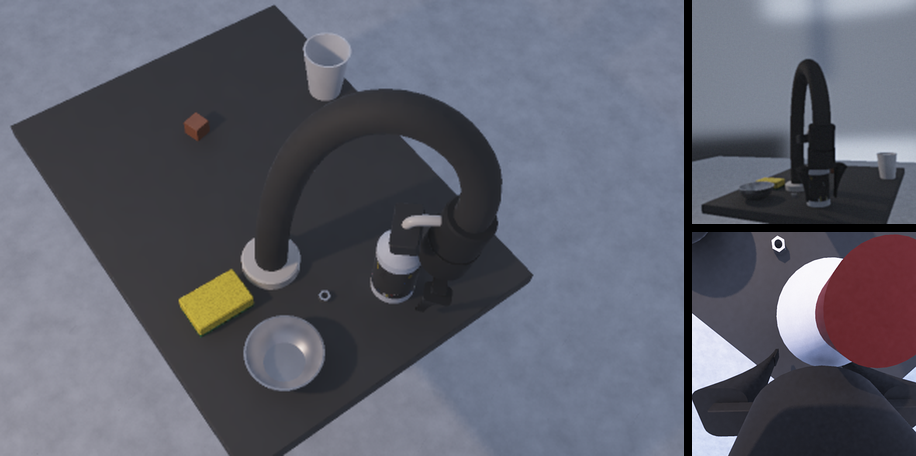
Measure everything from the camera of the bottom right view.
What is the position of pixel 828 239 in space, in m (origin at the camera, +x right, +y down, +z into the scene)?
(0.035, -0.145, 0.156)

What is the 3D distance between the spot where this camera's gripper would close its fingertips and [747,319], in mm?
104

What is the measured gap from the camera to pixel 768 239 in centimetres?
15.2

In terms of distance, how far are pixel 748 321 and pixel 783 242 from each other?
0.381 ft

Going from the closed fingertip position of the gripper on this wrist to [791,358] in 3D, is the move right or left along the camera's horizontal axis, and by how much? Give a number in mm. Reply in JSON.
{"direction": "left", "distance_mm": 25}

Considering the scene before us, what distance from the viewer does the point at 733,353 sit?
0.81 metres

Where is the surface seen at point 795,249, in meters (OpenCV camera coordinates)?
(-0.011, -0.132, 0.156)

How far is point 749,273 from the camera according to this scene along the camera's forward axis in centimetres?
15.8

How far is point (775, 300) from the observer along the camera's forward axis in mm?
167

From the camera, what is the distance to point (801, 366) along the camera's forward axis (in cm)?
18.8

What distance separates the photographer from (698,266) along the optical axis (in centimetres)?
15.4

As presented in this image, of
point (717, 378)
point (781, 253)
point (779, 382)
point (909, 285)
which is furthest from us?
point (717, 378)

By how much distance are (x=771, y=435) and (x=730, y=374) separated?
1004 mm

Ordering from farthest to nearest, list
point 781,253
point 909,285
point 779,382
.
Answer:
point 781,253 → point 779,382 → point 909,285

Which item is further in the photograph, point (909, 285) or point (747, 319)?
point (747, 319)

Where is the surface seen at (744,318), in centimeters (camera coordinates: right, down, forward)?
(-9.1, -3.8, 16.9)

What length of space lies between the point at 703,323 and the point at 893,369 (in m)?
1.04

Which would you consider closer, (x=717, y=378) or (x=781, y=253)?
(x=781, y=253)

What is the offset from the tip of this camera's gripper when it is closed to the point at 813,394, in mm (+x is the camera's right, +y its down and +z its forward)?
(-1, 4, -121)

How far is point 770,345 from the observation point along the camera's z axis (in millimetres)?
179

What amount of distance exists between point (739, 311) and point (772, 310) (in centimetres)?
4.8

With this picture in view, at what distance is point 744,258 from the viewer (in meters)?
0.15

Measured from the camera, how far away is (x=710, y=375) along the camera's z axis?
0.84m

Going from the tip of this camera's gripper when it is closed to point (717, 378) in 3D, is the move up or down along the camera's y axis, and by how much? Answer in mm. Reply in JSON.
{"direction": "down", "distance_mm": 246}

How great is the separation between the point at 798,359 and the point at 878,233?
216 mm

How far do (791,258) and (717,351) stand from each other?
90.5 centimetres
